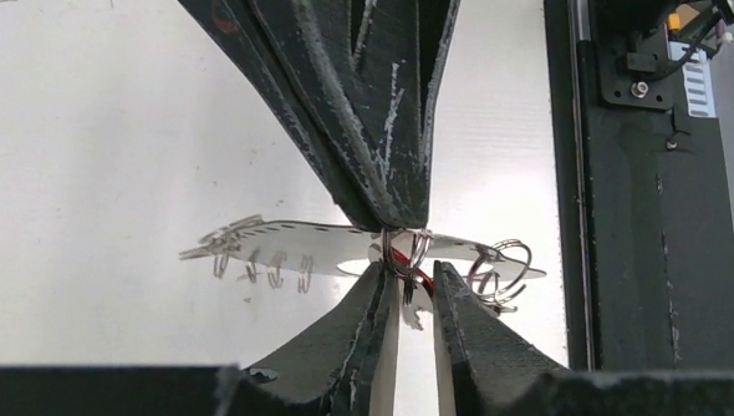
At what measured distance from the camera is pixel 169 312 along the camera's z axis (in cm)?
37.2

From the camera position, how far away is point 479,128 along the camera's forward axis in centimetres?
42.3

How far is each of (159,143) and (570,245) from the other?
317mm

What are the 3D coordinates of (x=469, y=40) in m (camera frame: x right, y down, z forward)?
(0.086, -0.139, 0.441)

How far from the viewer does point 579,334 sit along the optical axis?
395mm

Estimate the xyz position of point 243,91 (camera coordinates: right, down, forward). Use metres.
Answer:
(-0.091, -0.087, 0.413)

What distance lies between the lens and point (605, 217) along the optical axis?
1.373 feet

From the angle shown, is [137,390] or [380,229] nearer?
[137,390]

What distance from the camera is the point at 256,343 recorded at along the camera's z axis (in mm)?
371

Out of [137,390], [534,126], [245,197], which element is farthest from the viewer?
[534,126]

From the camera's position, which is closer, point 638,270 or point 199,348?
point 199,348

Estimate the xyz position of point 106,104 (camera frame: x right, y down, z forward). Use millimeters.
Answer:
(-184, -74, 403)

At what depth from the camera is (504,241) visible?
401mm

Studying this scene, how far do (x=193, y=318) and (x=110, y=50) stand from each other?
205mm

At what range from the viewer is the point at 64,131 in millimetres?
395

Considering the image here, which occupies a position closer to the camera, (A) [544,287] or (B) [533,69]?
(A) [544,287]

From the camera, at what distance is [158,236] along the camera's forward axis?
1.256ft

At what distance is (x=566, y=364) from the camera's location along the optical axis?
1.276 ft

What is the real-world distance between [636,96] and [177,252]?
1.253 ft

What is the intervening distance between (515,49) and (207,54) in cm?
24.5

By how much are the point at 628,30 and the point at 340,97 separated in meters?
0.433

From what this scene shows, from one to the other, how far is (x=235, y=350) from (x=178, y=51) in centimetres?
22.2

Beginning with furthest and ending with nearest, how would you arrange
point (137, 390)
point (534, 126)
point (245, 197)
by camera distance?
1. point (534, 126)
2. point (245, 197)
3. point (137, 390)
